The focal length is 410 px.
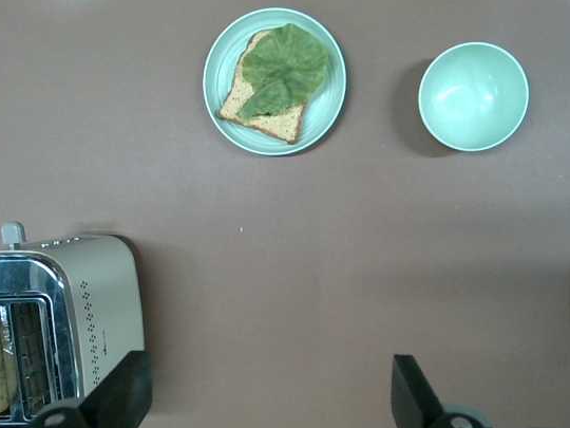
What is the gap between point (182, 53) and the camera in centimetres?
60.2

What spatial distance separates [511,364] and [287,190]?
16.21 inches

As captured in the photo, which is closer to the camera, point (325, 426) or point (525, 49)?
point (525, 49)

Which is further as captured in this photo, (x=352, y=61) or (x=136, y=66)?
(x=136, y=66)

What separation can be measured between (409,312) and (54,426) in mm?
549

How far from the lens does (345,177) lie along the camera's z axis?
58.7 centimetres

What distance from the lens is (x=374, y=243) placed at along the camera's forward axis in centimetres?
58.8

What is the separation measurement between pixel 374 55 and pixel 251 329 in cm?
43.6

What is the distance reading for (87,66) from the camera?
2.035 ft

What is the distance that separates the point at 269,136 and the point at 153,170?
0.602 feet

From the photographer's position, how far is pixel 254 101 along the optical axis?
565 mm

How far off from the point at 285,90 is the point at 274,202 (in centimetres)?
15.7

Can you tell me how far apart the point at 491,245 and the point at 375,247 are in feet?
0.54

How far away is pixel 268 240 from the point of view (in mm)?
606

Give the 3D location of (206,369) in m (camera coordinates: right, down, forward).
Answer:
(-0.122, 0.241, 0.633)

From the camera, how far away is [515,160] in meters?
0.56

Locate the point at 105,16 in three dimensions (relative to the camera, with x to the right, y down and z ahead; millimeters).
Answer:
(-264, -290, 611)

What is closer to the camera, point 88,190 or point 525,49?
point 525,49

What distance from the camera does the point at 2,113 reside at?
641 millimetres

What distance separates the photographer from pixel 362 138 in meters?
0.58

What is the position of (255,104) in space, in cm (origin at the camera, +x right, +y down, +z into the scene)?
(-3.9, -15.0, 56.5)
